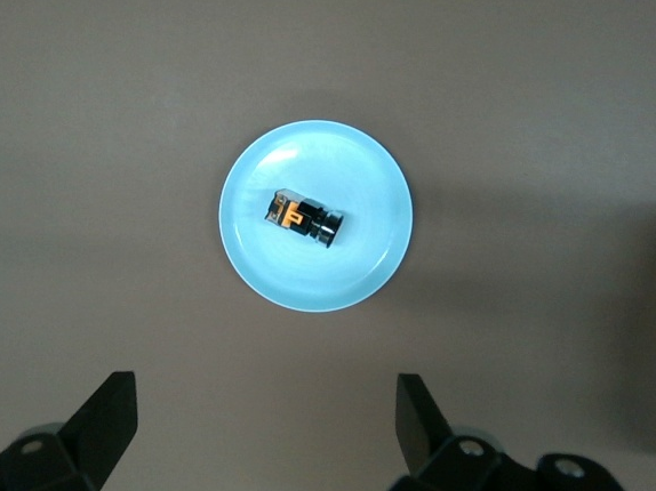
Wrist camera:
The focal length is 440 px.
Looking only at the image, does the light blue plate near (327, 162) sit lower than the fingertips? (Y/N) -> N
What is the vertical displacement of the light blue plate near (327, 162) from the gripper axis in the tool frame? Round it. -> 10cm up
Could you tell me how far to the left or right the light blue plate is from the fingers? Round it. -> 4cm to the right
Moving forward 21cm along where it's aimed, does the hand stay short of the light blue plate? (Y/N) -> Y
